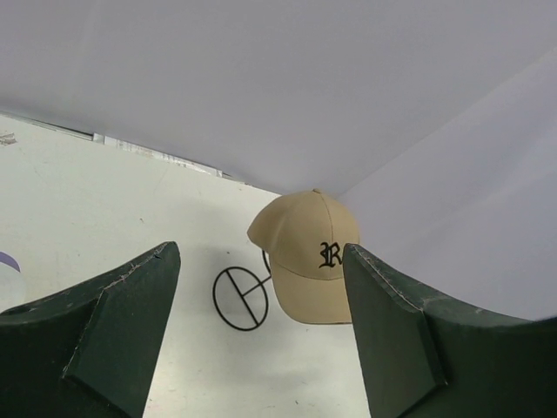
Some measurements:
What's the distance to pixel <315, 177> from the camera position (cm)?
Approx. 103.7 cm

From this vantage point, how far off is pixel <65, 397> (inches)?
Approx. 2.9 in

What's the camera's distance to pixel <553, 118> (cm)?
Approx. 72.5 cm

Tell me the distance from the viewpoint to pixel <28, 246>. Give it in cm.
Approx. 53.7 cm

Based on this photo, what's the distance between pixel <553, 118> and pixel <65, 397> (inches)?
Approx. 37.5 in

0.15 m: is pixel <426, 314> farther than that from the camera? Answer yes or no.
No

